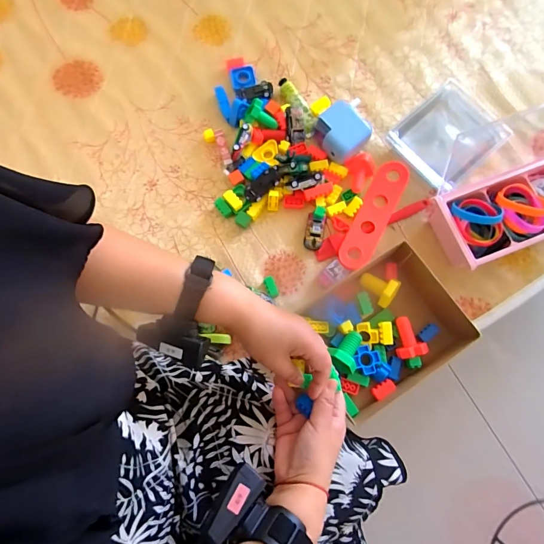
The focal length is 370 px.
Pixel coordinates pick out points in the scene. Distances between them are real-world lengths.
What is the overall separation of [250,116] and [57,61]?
390mm

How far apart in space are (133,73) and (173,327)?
1.814ft

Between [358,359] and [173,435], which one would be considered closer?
[173,435]

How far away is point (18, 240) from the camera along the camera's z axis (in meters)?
0.23

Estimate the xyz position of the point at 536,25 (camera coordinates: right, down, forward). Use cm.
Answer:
(49.4, -46.1, 69.2)

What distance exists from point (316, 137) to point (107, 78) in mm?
396

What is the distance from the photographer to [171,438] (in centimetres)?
40.3

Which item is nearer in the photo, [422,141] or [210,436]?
[210,436]

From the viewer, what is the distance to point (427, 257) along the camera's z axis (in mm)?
608

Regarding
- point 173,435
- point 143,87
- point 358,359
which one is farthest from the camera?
point 143,87

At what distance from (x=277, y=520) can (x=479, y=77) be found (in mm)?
761

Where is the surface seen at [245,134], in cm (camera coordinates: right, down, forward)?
(-4.3, -22.6, 61.0)

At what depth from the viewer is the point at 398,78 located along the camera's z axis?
67.5 cm

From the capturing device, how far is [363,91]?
669 millimetres

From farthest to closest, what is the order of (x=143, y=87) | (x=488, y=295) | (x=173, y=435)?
(x=143, y=87) > (x=488, y=295) > (x=173, y=435)

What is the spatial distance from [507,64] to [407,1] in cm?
22.2

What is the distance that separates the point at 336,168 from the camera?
62.6cm

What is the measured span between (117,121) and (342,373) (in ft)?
1.88

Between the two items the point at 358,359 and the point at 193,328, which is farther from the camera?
the point at 358,359

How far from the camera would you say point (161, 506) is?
35.9 cm

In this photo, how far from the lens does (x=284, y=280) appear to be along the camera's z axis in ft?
1.99

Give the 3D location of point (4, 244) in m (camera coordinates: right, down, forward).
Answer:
(-0.159, -0.017, 0.221)

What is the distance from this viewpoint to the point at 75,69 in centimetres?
67.9
